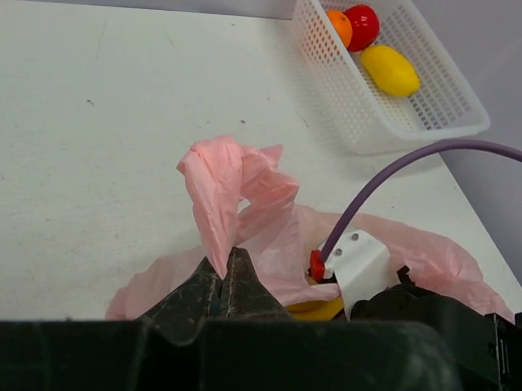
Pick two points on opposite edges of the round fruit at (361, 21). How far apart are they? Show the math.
Actual size ≈ 7.4 cm
Opposite edges: (360, 4), (364, 47)
Size in the image = √((364 - 360)² + (47 - 4)²) = 43 px
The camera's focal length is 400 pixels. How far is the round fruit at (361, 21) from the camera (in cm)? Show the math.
Depth = focal length × actual size / size in the image = 400 × 7.4 / 43 = 68.8 cm
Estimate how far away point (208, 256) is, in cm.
12.2
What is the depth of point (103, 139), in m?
0.468
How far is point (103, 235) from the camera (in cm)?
41.8
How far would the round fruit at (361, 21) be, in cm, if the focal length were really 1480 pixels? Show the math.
Depth = focal length × actual size / size in the image = 1480 × 7.4 / 43 = 254.7 cm
